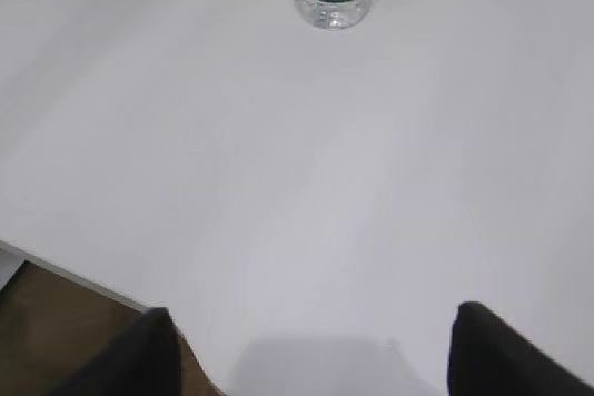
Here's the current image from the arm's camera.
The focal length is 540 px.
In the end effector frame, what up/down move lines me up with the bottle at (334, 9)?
up: 57 mm
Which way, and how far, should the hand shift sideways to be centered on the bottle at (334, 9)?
right: 19 mm
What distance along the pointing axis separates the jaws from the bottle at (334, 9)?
339 mm
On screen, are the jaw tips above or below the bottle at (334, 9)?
below
